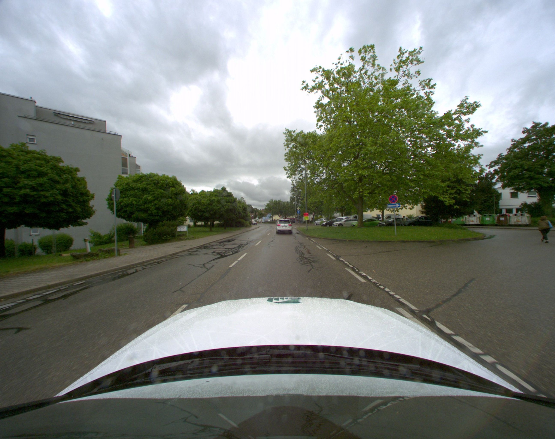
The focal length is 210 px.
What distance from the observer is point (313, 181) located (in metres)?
24.0

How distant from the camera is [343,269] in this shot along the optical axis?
258 inches

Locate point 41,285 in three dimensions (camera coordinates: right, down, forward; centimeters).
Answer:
(-634, 176, 549)

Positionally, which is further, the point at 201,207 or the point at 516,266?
the point at 201,207

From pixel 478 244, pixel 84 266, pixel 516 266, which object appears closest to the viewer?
pixel 516 266

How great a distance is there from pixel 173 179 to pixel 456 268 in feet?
67.1

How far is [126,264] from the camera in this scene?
8082 millimetres

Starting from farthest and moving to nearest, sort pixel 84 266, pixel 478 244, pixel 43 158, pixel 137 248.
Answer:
pixel 137 248, pixel 478 244, pixel 43 158, pixel 84 266

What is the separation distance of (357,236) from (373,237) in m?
1.14

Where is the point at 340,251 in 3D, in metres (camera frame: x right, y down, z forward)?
(2.83, 1.58, 9.88)

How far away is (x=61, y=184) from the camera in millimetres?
9273

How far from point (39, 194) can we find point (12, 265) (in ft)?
9.53

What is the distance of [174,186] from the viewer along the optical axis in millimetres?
18744

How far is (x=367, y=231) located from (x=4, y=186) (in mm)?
19675

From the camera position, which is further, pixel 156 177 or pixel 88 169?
pixel 88 169

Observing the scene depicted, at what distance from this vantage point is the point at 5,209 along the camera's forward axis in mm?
8058

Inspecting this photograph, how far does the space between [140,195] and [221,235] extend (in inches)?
319

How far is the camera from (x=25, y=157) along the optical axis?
8768 mm

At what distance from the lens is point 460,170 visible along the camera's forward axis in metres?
17.6

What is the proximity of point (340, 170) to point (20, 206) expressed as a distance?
17.4 m

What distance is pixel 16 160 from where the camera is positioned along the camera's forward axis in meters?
8.71

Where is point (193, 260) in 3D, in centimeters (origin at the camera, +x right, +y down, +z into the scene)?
(-367, 174, 864)

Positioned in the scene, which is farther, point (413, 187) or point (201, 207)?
point (201, 207)
